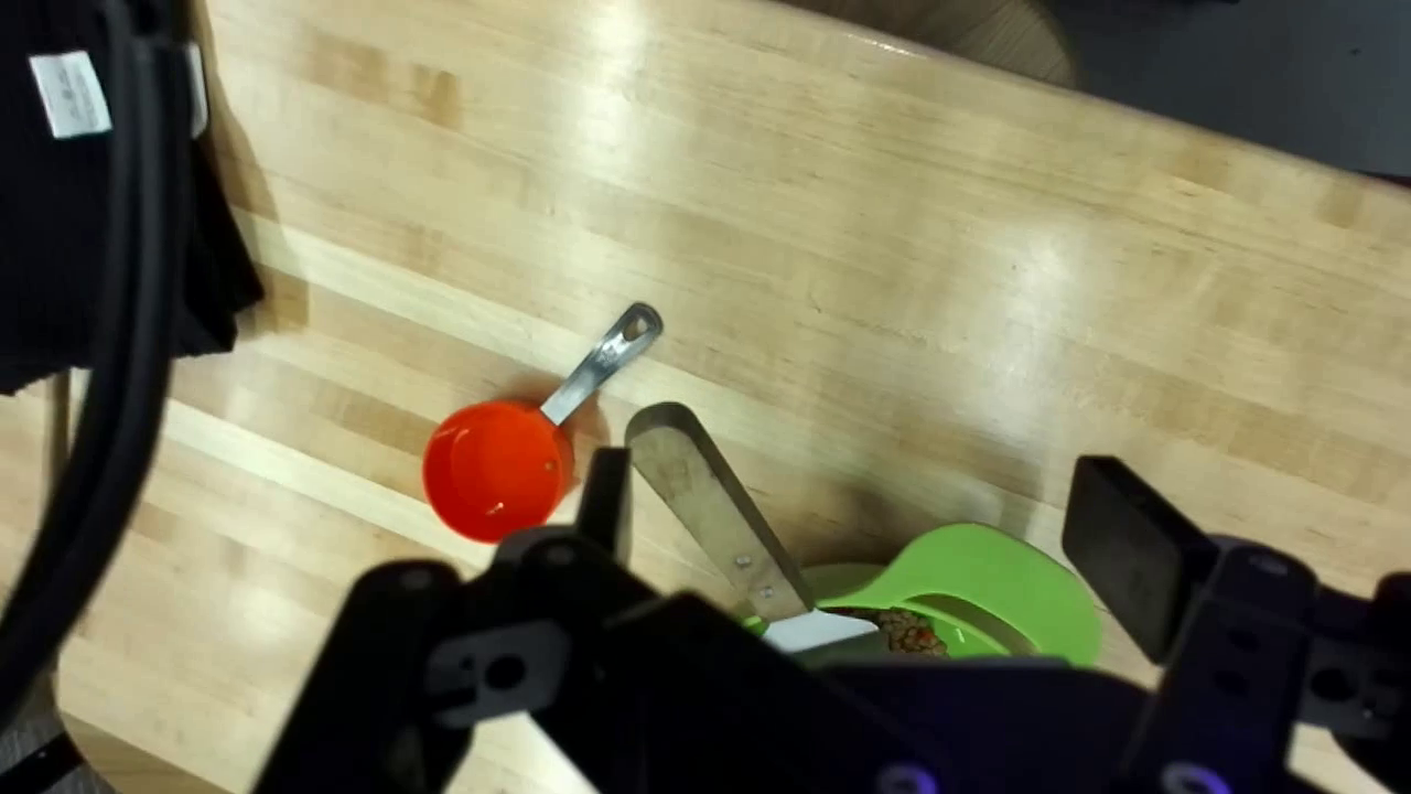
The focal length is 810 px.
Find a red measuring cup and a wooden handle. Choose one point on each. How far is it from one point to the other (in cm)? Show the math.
Red measuring cup: pixel (497, 461), depth ~ 45.1 cm
Wooden handle: pixel (678, 459), depth ~ 28.0 cm
Gap in the image plane ~ 10.8 cm
Depth gap = 45.1 - 28.0 = 17.1 cm
Distance = sqrt(gap in the image plane**2 + depth gap**2) = sqrt(10.8**2 + 17.1**2) = 20.2 cm
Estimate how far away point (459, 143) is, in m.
0.41
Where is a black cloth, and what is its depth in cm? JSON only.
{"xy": [51, 169], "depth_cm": 41.9}
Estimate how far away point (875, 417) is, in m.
0.40
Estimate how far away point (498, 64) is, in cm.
39.7
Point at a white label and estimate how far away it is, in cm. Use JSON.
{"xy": [66, 78], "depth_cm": 40.8}
